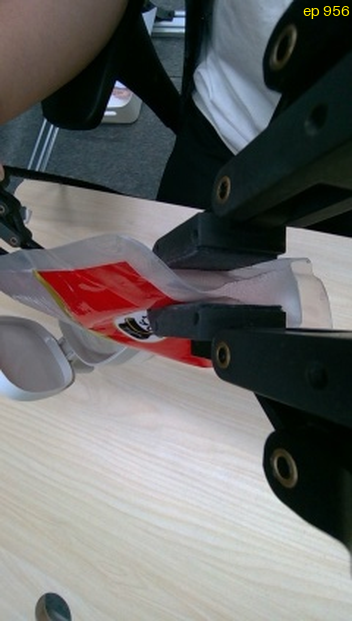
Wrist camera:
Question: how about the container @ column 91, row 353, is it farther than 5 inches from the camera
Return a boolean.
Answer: true

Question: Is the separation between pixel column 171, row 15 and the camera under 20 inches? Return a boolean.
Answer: false

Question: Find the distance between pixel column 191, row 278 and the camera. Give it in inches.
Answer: 3.9 inches

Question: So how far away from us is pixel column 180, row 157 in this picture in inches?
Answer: 18.8 inches

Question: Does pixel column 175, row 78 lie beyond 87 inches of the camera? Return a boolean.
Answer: false

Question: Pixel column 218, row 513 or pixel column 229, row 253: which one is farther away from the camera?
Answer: pixel column 218, row 513

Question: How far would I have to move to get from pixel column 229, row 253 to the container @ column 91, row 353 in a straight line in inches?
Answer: 9.1 inches

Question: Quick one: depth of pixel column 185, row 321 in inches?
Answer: 3.6 inches

